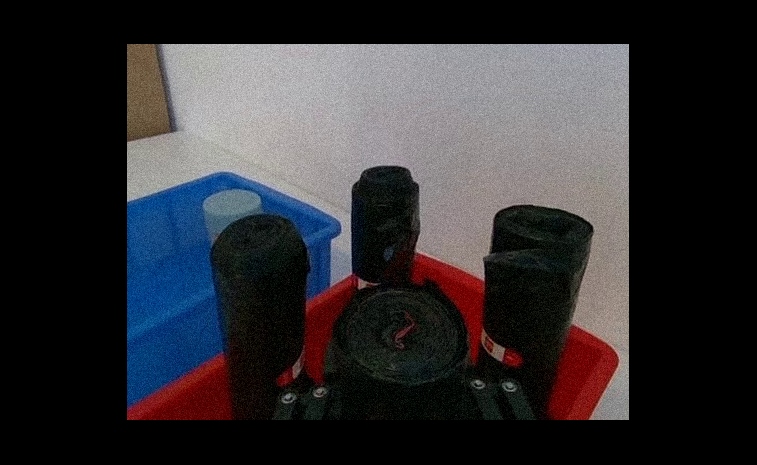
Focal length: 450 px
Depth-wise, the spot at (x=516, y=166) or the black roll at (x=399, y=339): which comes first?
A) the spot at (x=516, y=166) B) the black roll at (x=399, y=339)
B)

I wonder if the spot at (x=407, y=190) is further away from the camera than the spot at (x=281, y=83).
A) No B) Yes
A)

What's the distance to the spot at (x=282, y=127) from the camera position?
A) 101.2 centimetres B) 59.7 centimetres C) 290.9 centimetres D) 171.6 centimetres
B)

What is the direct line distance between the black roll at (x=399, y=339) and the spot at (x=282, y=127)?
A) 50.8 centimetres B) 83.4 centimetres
A)

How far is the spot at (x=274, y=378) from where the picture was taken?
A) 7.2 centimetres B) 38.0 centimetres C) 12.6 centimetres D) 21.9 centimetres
D)

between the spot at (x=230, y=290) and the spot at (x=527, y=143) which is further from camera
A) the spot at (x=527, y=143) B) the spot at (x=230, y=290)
A)

